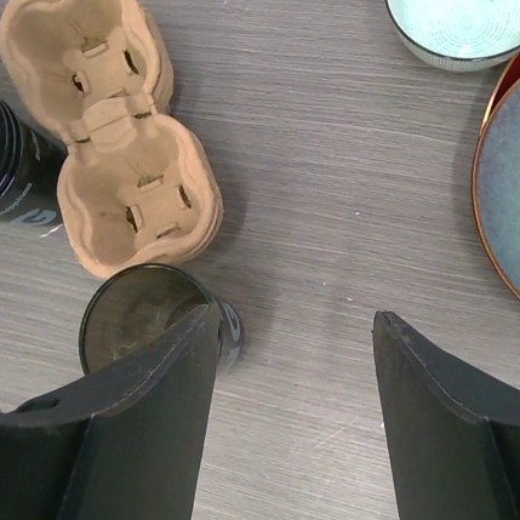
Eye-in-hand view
The brown pulp cup carrier closer than 70 cm to the fingertips? Answer yes or no.
yes
The gripper tips — how far from the black cup at column 140, row 302? (Unit: cm) Leave out the unit.
19.3
